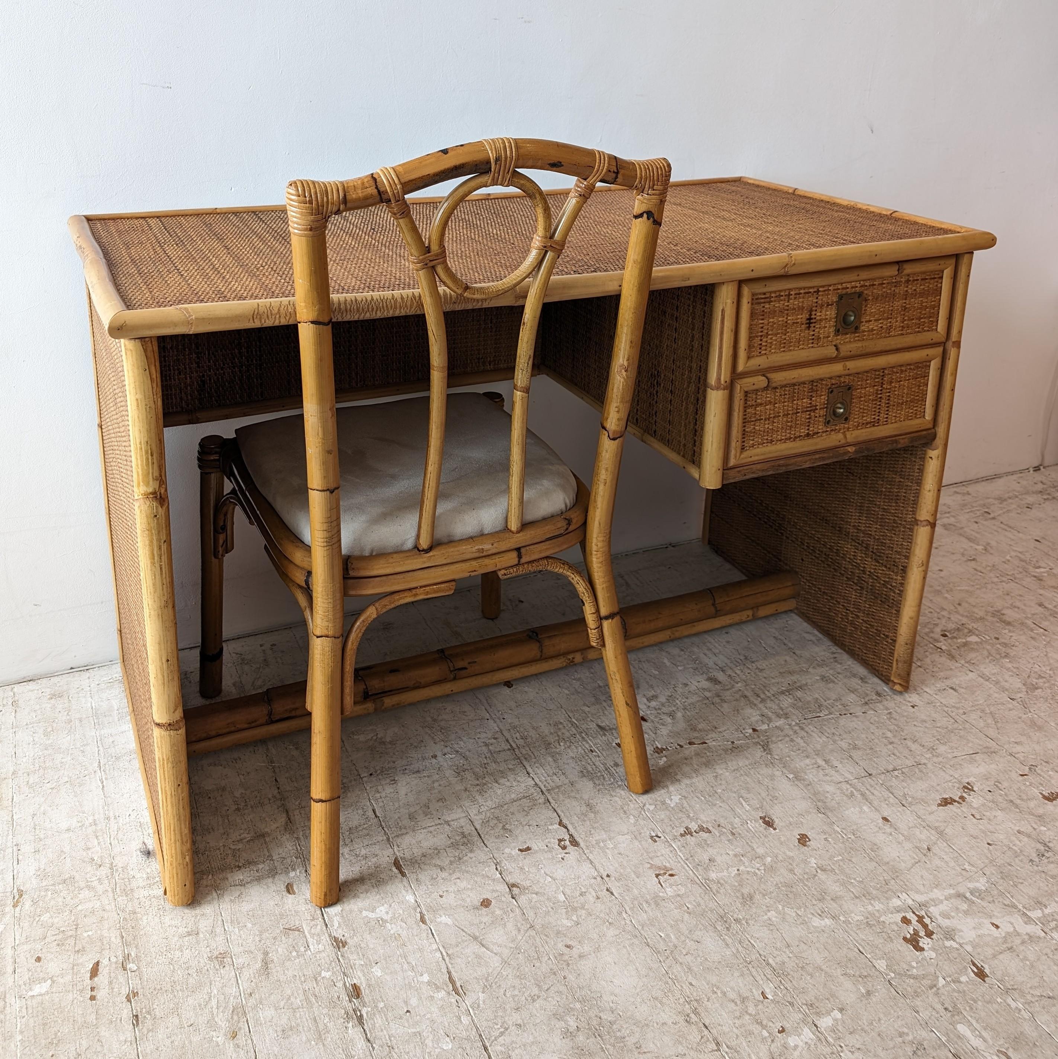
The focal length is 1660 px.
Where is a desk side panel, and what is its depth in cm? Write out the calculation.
Pixel: (126, 551)
Edges: (96, 314), (160, 852)
Size in the image = sqrt((160 - 96)**2 + (852 - 314)**2) = 542 px
Actual size ~ 70.8 cm
Depth = focal length * actual size / size in the image = 1660 * 70.8 / 542 = 216.8 cm
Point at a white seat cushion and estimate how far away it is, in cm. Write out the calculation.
Pixel: (400, 472)
Edges: (248, 469), (572, 476)
Size in the image = sqrt((572 - 248)**2 + (476 - 469)**2) = 324 px
Actual size ~ 41.8 cm
Depth = focal length * actual size / size in the image = 1660 * 41.8 / 324 = 214.2 cm
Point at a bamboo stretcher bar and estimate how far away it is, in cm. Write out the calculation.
Pixel: (485, 662)
Edges: (189, 734), (794, 590)
Size in the image = sqrt((794 - 189)**2 + (734 - 590)**2) = 622 px
Actual size ~ 92.5 cm
Depth = focal length * actual size / size in the image = 1660 * 92.5 / 622 = 246.9 cm
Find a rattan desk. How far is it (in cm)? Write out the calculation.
Pixel: (718, 394)
Edges: (102, 451), (953, 375)
Size in the image = sqrt((953 - 102)**2 + (451 - 375)**2) = 854 px
Actual size ~ 116.3 cm
Depth = focal length * actual size / size in the image = 1660 * 116.3 / 854 = 226.1 cm
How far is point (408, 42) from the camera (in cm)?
240.0
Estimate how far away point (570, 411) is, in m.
2.800
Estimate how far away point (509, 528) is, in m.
2.085
